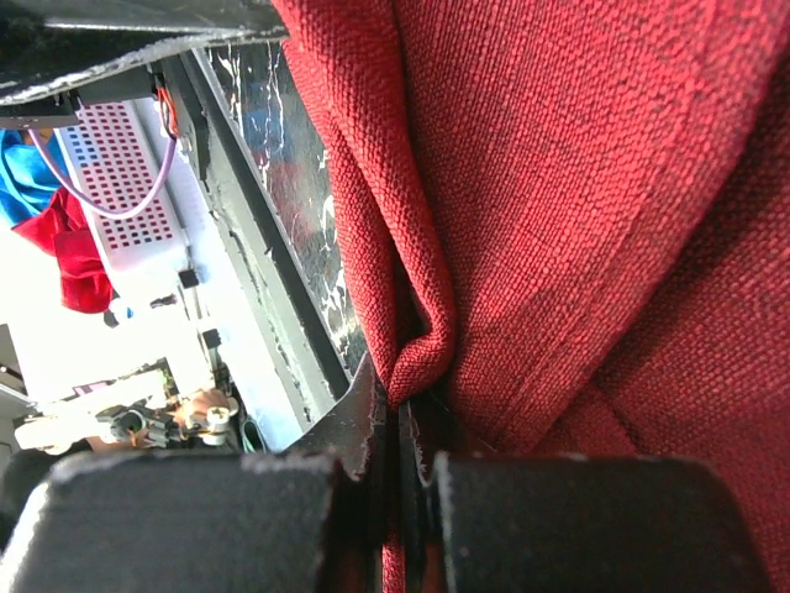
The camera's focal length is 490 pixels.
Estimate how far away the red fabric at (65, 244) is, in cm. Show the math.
Actual span ~ 14.4 cm
Edge pixels: (43, 212), (107, 306)
Span in the image = sqrt((107 - 43)**2 + (306 - 212)**2) = 114 px
Depth = focal length * actual span / span in the image = 490 * 14.4 / 114 = 61.9 cm
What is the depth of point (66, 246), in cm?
59.8
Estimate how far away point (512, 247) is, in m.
0.087
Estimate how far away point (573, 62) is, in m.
0.070
